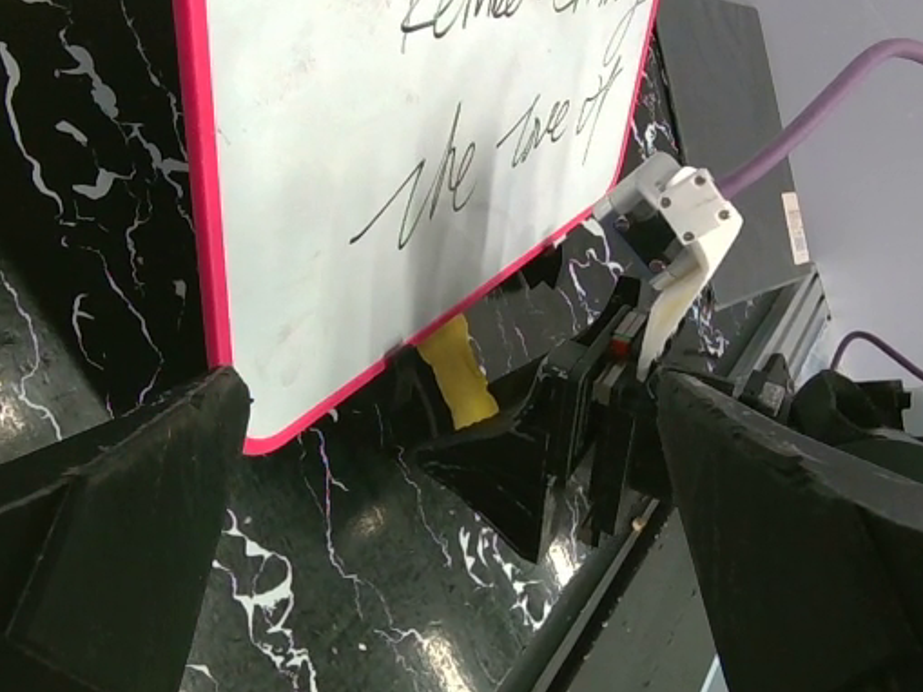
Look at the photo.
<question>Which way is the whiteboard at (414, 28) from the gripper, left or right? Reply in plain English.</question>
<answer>To center on the whiteboard at (414, 28), the arm must translate left.</answer>
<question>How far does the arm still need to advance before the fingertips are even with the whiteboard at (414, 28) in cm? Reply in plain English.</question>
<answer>The forward distance from the fingertips along the tool axis to the whiteboard at (414, 28) is 13.9 centimeters.</answer>
